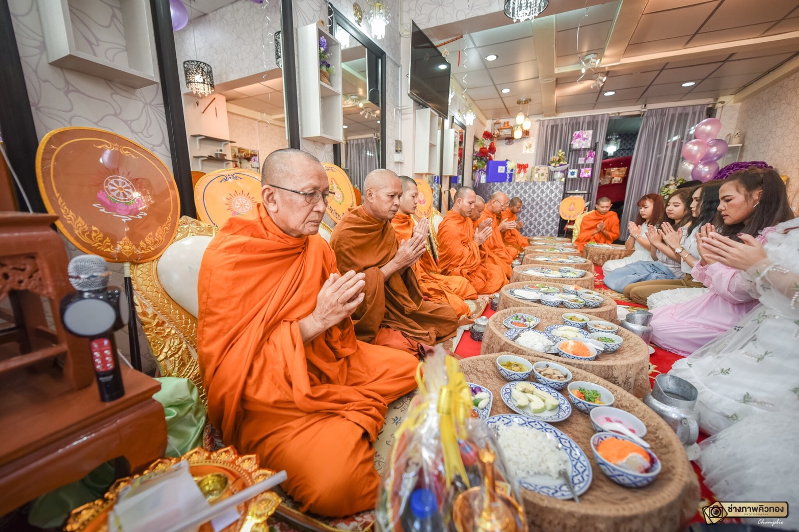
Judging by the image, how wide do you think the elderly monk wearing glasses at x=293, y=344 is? I'd put it at 57.9 cm.
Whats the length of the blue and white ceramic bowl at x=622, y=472 That's around 13.1 cm.
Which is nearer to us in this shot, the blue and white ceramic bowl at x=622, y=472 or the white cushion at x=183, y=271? The blue and white ceramic bowl sits closer.
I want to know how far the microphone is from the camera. Depth: 62.5 cm.
